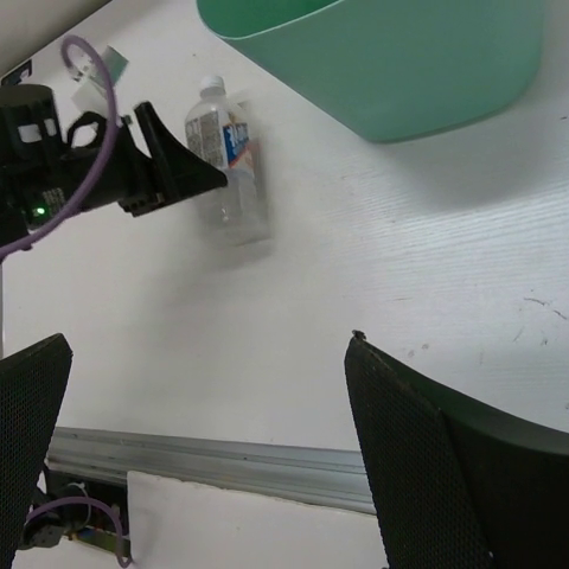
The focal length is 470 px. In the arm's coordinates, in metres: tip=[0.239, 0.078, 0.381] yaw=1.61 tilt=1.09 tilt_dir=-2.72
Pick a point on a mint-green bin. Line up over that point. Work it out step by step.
Mint-green bin: pixel (400, 70)
Going straight down, the gripper lands at: (443, 335)
Offset right in the picture ≈ 0.007 m (measured parallel to the ground, though from here the point appears left of the landing spot)
Offset up in the picture ≈ 0.191 m
Picture right, in the arm's axes = (cos(yaw), sin(yaw)) = (cos(1.61), sin(1.61)) = (-0.039, 0.999)
Picture up, in the arm's axes = (-sin(yaw), cos(yaw)) = (-0.999, -0.039)
Move = offset right * picture right + offset up * picture up = 0.007 * (-0.039, 0.999) + 0.191 * (-0.999, -0.039) = (-0.191, 0.000) m
Target = tip + move = (0.239, 0.078) + (-0.191, 0.000) = (0.048, 0.078) m
Distance to move = sqrt((-0.191)^2 + 0.000^2) = 0.191 m
Lined up to begin with (within 0.02 m)? 0.191 >= 0.02, so no
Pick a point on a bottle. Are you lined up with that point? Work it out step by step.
Bottle: pixel (231, 210)
Going straight down, the gripper lands at: (443, 335)
Offset right in the picture ≈ -0.220 m
Offset up in the picture ≈ 0.145 m
Picture right, in the arm's axes = (cos(yaw), sin(yaw)) = (cos(1.61), sin(1.61)) = (-0.039, 0.999)
Picture up, in the arm's axes = (-sin(yaw), cos(yaw)) = (-0.999, -0.039)
Move = offset right * picture right + offset up * picture up = -0.220 * (-0.039, 0.999) + 0.145 * (-0.999, -0.039) = (-0.136, -0.225) m
Target = tip + move = (0.239, 0.078) + (-0.136, -0.225) = (0.103, -0.147) m
Distance to move = sqrt((-0.136)^2 + (-0.225)^2) = 0.263 m
Lined up (within 0.02 m)? 0.263 >= 0.02, so no
